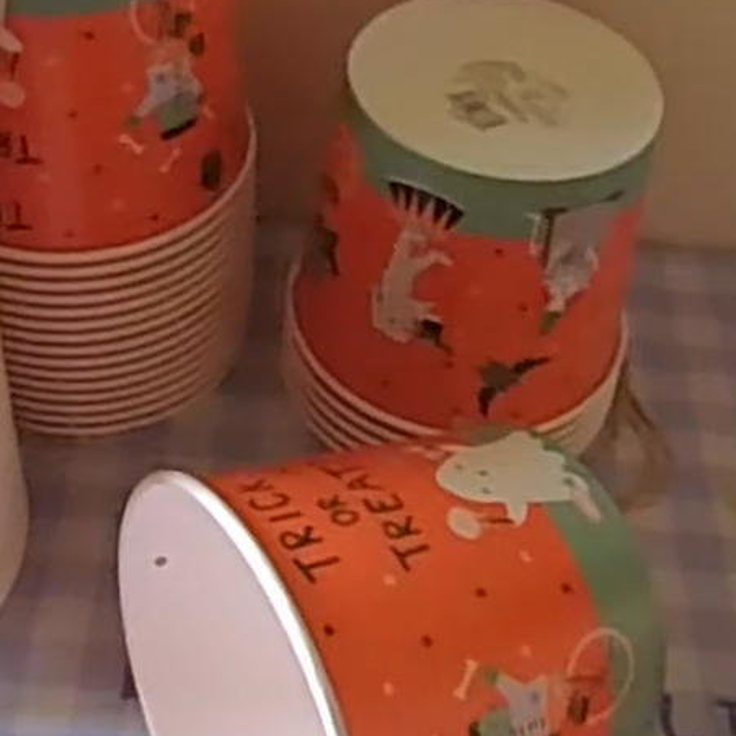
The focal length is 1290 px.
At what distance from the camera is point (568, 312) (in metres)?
0.548

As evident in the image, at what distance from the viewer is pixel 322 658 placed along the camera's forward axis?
362 millimetres

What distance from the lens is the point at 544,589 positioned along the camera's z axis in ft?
1.355

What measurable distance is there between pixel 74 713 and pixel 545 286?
25.6cm

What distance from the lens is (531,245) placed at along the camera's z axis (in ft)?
1.680

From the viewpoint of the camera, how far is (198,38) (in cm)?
50.6

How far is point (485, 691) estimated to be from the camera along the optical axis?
15.34 inches

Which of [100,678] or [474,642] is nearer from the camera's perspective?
[474,642]

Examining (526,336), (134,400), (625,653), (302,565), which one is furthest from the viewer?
(134,400)

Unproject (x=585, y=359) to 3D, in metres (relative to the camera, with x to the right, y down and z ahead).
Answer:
(0.096, -0.004, 0.578)

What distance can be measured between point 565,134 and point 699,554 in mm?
203

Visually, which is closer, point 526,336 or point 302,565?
point 302,565

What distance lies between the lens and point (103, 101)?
1.603 ft

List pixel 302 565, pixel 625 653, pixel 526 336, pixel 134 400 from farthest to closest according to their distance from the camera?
pixel 134 400, pixel 526 336, pixel 625 653, pixel 302 565

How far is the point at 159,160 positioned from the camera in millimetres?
520

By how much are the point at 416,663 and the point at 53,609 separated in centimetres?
21.9

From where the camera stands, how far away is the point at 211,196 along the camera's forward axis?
553mm

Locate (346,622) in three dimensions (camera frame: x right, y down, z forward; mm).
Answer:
(-6, 73, 374)

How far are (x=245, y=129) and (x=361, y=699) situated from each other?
0.976 feet

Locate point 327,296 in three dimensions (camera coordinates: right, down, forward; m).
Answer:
(-0.018, -0.032, 0.572)

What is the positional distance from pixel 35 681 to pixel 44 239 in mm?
180

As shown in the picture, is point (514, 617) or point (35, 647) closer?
point (514, 617)

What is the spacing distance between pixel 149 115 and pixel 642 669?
10.83 inches
